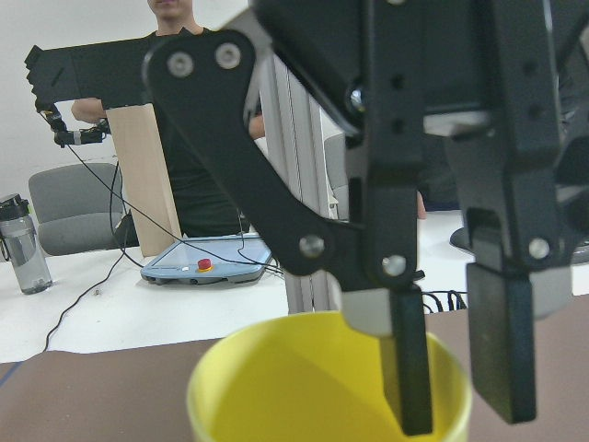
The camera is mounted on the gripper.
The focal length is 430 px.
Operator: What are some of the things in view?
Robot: Gripper, yellow cup, bottle, chair, person, cables, table
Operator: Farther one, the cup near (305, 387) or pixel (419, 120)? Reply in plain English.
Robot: The cup near (305, 387) is farther.
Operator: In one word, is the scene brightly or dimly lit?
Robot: Brightly
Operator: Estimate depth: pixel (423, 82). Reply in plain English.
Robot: About 101 mm from the camera.
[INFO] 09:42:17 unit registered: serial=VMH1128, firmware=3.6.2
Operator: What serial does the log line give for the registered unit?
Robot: The registered unit's serial is VMH1128.
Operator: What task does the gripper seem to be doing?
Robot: Reaching for a yellow cup
